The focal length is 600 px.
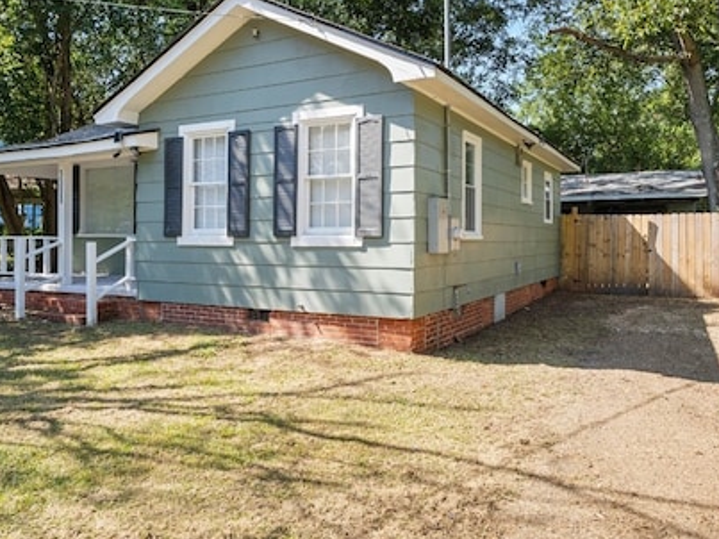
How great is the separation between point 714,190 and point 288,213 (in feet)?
42.3

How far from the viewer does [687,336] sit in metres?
8.31

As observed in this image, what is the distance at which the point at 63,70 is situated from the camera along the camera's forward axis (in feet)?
43.0

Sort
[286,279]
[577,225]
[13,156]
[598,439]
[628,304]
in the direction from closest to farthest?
[598,439], [286,279], [13,156], [628,304], [577,225]

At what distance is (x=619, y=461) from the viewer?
4.02 m

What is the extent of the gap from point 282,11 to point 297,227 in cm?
254

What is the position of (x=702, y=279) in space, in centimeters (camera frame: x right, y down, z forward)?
(676, 17, 1222)

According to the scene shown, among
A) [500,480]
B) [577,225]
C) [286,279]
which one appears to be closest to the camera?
[500,480]

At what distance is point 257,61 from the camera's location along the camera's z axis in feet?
24.4

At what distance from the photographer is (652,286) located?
12661 millimetres

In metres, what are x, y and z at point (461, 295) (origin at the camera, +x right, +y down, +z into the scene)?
(1.30, 0.32, 7.84)

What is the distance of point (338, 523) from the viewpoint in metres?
3.12

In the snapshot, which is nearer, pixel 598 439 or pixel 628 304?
pixel 598 439

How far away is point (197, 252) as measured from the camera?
26.2 feet

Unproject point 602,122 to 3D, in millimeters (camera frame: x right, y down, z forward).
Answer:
(10868, -6641, 27183)

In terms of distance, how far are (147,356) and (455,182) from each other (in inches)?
165

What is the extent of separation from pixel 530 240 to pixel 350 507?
8.88m

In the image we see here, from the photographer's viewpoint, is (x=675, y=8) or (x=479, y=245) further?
(x=675, y=8)

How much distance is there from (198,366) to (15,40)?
34.6 ft

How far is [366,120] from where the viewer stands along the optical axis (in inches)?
262

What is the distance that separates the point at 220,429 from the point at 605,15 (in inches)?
540

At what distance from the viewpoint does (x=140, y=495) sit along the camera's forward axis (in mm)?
3353

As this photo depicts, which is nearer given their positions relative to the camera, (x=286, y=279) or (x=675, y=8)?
(x=286, y=279)
